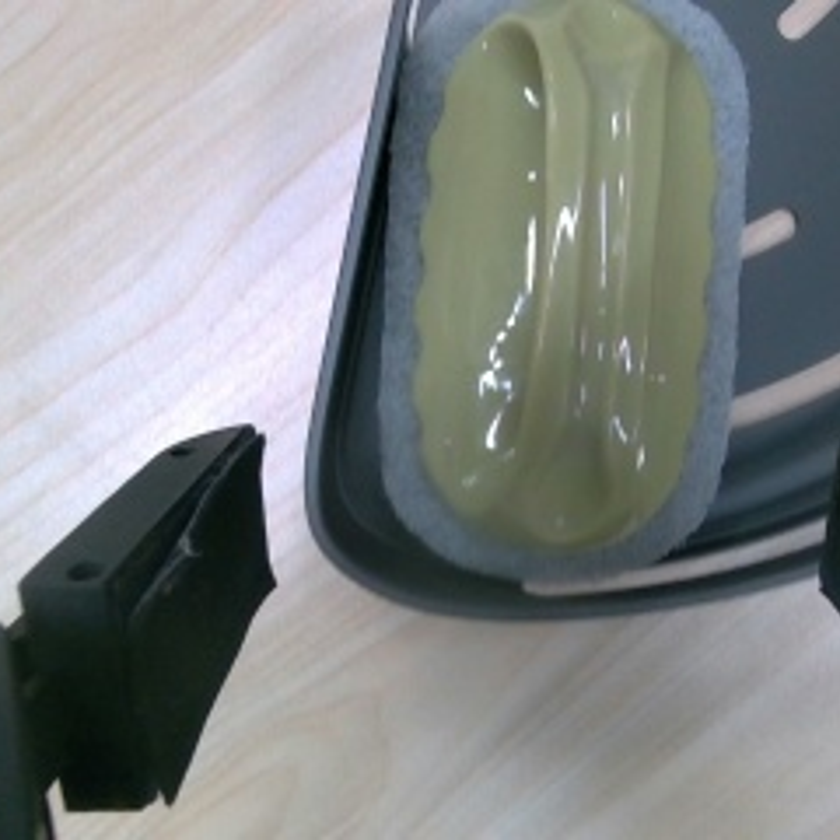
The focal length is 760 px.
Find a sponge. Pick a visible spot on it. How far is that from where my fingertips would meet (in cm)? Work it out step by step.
Where the fingertips would meet: pixel (534, 470), depth ~ 11.4 cm
Sponge: pixel (568, 127), depth ~ 14.3 cm
Forward = object depth - fingertip depth = 14.3 - 11.4 = 2.9 cm
Right of the fingertips ~ 0.9 cm
Down from the fingertips ~ -6.3 cm
Distance = sqrt(forward**2 + right**2 + down**2) = sqrt(2.9**2 + 0.9**2 + (-6.3)**2) = 7.0 cm
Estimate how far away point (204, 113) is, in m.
0.184
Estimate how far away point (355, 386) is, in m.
0.176
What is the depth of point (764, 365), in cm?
19.5
